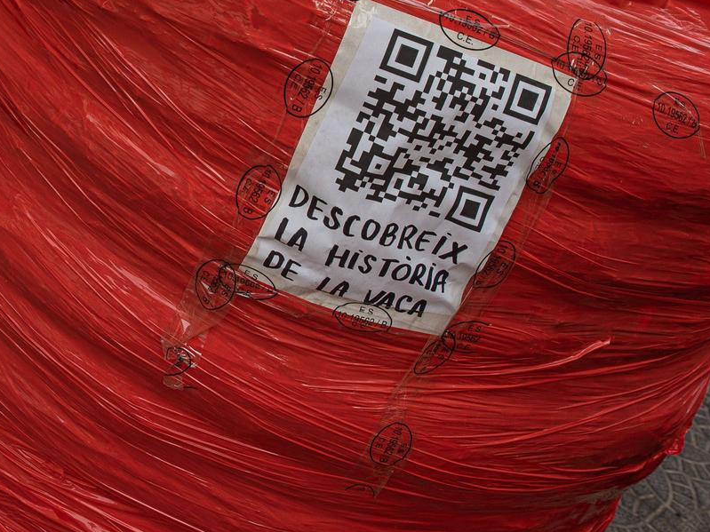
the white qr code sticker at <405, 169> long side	299mm.
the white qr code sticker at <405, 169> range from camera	1154mm.
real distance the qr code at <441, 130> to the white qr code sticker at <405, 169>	50mm.
